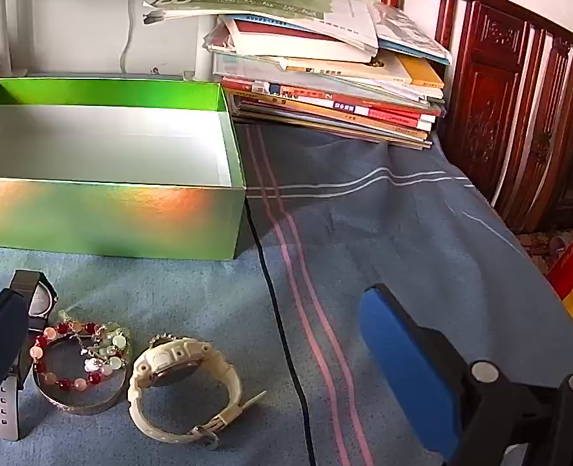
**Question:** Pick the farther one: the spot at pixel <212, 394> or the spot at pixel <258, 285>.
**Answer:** spot at pixel <258, 285>

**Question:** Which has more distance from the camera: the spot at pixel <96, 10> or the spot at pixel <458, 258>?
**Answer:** spot at pixel <96, 10>

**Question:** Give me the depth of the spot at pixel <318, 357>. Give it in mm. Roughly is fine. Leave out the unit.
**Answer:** 268

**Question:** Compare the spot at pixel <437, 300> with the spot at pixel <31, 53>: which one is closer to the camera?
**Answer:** spot at pixel <437, 300>

